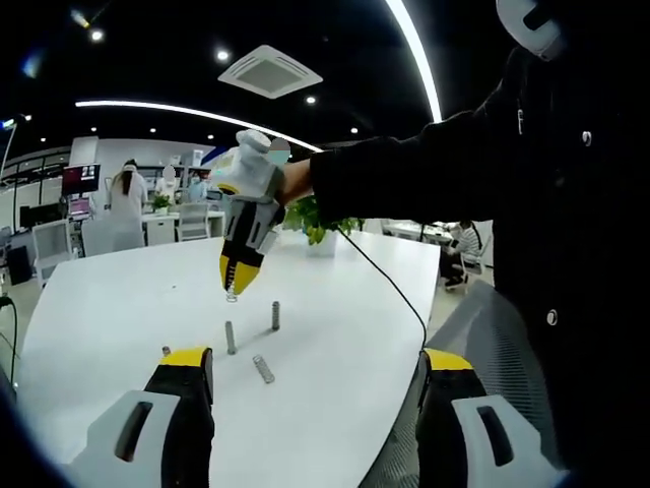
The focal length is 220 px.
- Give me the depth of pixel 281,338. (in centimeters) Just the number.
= 36.5
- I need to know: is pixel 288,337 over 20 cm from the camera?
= Yes
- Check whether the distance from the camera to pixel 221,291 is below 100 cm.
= Yes
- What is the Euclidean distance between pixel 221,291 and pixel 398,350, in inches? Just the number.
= 17.6
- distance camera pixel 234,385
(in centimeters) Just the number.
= 23.5
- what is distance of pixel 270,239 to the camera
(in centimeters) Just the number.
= 25.9
